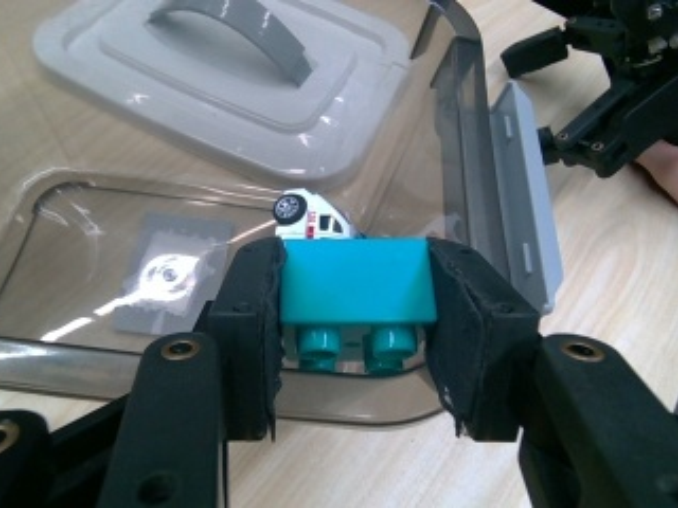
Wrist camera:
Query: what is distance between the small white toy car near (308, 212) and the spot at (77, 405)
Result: Around 14.0 centimeters.
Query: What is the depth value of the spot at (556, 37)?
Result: I'd say 31.7 centimeters.
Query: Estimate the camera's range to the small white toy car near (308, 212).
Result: Around 21.6 centimeters.
